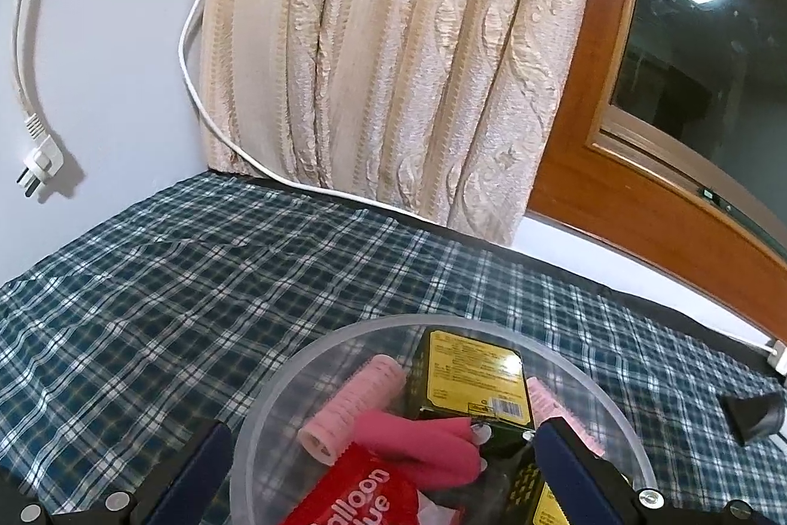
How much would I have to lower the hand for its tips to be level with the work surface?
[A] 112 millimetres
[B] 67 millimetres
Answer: [B] 67 millimetres
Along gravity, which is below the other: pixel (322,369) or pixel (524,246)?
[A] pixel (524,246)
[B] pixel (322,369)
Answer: [A] pixel (524,246)
